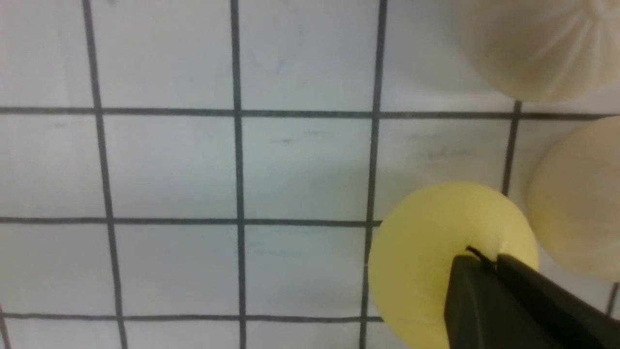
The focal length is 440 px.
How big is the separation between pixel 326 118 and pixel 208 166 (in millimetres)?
46

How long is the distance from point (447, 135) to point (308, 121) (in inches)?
1.96

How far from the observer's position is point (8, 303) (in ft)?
0.568

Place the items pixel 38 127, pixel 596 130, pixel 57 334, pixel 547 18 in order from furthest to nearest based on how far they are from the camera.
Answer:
1. pixel 57 334
2. pixel 38 127
3. pixel 596 130
4. pixel 547 18

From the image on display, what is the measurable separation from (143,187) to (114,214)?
0.016 meters

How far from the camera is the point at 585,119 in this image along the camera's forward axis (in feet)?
0.506

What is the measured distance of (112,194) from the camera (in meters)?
0.162

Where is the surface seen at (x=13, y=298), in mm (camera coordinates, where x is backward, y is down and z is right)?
(-173, 47, -118)

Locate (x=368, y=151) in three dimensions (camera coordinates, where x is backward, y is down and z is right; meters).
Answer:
(-0.158, -0.010, 0.020)

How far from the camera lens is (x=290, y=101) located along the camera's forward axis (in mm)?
153

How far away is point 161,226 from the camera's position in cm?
16.5

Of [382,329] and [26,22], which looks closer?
[26,22]

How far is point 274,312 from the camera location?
0.572 ft

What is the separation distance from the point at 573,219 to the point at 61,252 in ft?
0.586

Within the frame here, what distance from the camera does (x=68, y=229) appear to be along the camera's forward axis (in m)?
0.166

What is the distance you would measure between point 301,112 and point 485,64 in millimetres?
61

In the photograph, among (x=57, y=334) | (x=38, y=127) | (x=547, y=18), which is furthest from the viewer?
(x=57, y=334)

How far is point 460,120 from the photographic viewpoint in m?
0.155

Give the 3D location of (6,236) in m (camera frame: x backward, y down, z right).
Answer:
(-0.166, 0.021, -0.116)

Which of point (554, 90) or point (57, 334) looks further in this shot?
point (57, 334)

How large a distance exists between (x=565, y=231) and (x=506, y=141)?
0.037m

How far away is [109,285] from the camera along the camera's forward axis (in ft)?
0.562

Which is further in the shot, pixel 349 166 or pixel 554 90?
pixel 349 166
